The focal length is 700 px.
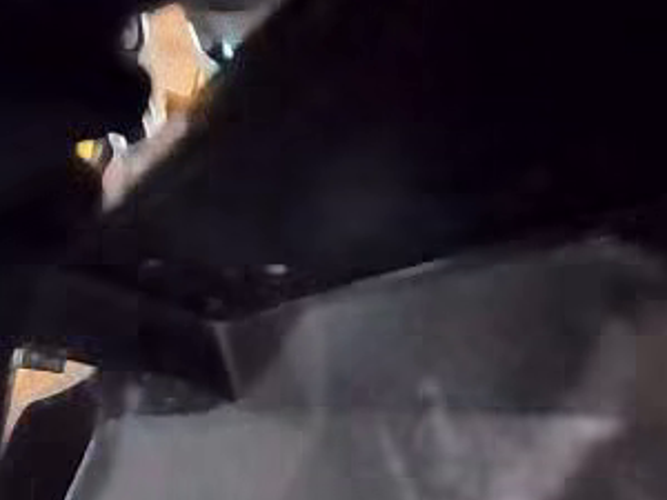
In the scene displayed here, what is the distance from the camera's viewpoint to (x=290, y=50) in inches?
3.11

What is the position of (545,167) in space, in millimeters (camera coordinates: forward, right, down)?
(99, 28, -11)

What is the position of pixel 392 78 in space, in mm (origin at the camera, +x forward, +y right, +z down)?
(84, 7, -20)

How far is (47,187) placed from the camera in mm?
79

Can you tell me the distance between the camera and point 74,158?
3.16 inches

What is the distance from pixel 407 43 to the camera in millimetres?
78

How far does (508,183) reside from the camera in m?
0.107

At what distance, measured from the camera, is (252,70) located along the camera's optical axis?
0.261ft

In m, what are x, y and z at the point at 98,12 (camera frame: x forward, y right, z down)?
(0.068, -0.023, -0.024)

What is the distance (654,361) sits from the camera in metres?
0.120

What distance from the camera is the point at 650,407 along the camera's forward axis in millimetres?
132

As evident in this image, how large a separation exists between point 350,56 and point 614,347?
0.252 feet

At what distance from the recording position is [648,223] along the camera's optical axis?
0.352 feet
